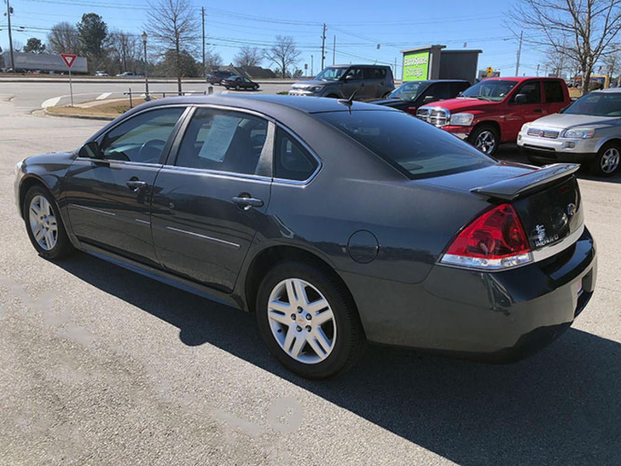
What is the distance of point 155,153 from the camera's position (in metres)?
3.72

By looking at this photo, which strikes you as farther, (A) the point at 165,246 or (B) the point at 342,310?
(A) the point at 165,246

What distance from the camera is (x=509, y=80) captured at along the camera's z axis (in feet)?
39.9

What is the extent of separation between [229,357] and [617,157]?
9406 mm

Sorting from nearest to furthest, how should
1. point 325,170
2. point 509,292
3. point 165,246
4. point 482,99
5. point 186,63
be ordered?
1. point 509,292
2. point 325,170
3. point 165,246
4. point 482,99
5. point 186,63

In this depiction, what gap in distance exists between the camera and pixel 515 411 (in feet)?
8.79

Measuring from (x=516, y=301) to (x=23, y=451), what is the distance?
2.36 m

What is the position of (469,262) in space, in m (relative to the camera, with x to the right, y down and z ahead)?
(0.72, 0.14, 2.29)

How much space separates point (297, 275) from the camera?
2.79 meters

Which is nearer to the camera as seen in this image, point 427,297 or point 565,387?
point 427,297

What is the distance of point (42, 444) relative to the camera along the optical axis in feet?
7.80

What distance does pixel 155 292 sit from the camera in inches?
163

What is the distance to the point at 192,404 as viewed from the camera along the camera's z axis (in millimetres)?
2701

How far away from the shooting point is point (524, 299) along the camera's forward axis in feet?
7.48

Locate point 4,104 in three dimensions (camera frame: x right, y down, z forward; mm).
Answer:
(-16252, -6819, 26766)

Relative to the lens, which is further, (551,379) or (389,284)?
(551,379)

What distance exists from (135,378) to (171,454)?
0.73 meters

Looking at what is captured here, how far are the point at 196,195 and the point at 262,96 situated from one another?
84cm

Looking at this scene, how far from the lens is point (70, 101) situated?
30.1m

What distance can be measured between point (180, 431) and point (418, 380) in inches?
54.3

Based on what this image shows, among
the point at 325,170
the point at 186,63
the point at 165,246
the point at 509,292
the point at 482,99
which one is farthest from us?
the point at 186,63

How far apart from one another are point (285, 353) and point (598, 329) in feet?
7.42

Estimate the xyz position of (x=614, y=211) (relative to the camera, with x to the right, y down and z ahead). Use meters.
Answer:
(4.28, -0.30, 7.09)
